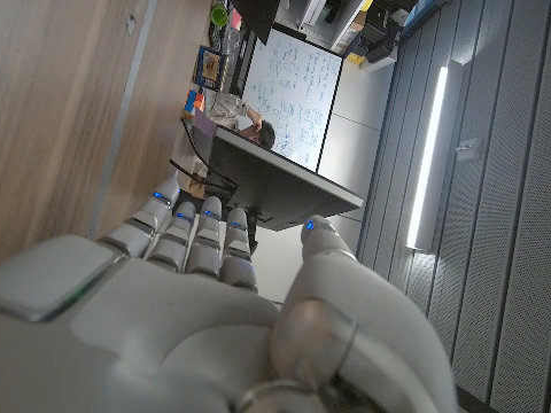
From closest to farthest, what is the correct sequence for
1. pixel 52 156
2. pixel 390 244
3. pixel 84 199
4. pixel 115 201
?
pixel 52 156, pixel 84 199, pixel 115 201, pixel 390 244

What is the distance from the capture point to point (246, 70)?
2009 mm

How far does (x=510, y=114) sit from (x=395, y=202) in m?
0.84

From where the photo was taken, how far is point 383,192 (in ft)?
7.68

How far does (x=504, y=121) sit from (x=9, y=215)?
2025mm

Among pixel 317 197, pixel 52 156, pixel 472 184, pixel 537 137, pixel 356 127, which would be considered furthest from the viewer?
pixel 356 127

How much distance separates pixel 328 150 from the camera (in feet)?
8.17

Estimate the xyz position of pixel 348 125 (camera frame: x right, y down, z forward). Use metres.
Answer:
(0.689, -0.719, 2.538)

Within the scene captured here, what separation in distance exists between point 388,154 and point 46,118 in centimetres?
258.3

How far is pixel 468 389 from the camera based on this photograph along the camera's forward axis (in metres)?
1.34

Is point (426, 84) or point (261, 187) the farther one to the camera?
point (426, 84)

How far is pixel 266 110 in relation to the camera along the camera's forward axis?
80.10 inches

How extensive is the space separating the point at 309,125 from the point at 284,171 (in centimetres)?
165.4

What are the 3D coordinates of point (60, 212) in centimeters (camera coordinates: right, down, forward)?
(-16.2, 0.4, 17.8)

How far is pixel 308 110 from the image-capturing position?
2.11 meters

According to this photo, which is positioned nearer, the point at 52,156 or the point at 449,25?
the point at 52,156

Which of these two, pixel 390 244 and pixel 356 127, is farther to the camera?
pixel 356 127

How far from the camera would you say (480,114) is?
1679mm

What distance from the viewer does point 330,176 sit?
2.48 metres

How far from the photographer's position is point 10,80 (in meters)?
0.12

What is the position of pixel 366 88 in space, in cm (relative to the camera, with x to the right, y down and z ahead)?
(87.3, -105.5, 258.8)

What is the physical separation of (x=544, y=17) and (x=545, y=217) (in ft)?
3.26

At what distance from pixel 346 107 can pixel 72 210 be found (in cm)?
264.1
